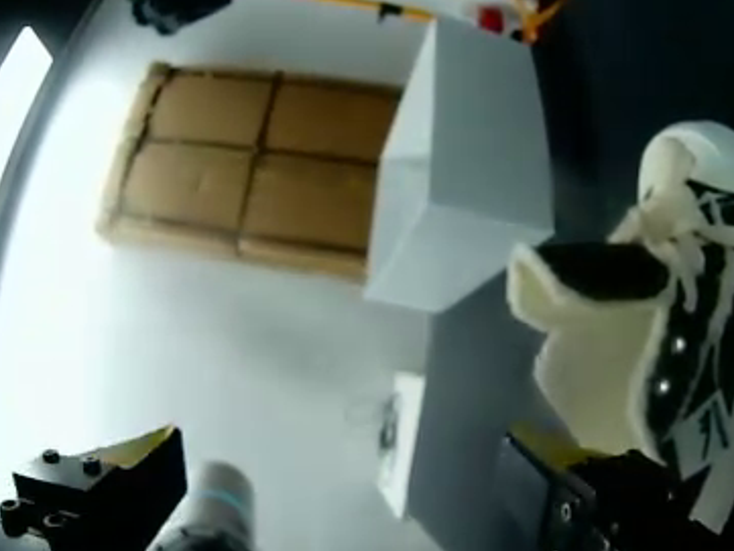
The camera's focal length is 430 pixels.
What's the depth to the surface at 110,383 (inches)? The depth is 55.9 inches.
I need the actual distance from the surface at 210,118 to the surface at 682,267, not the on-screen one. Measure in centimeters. 174.1 centimeters
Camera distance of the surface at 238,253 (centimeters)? Close to 150.8 centimeters.
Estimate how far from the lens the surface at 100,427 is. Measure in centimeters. 137.4 centimeters, roughly.
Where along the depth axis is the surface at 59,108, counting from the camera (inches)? 64.1 inches from the camera.
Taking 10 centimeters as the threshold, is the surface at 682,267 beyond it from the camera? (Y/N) Y
